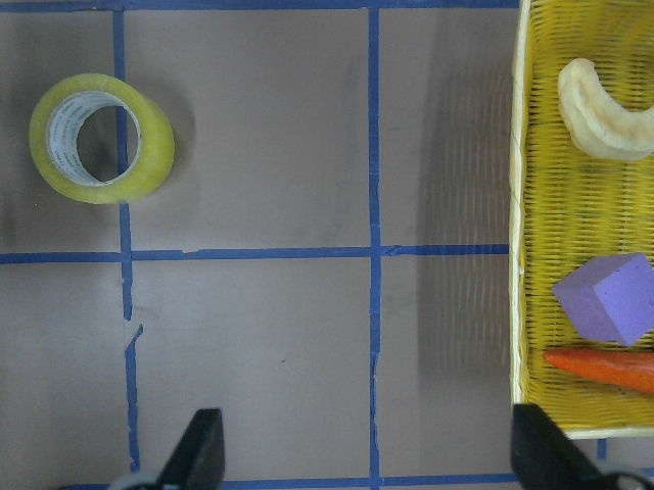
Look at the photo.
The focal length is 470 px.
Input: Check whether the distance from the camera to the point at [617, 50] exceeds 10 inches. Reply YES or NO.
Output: YES
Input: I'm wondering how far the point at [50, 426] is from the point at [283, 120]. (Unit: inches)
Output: around 15.2 inches
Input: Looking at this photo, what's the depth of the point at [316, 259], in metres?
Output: around 0.468 metres
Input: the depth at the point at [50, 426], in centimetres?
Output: around 47.7 centimetres
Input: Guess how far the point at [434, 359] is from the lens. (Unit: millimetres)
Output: around 479 millimetres
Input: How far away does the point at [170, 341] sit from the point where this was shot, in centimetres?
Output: around 47.2 centimetres
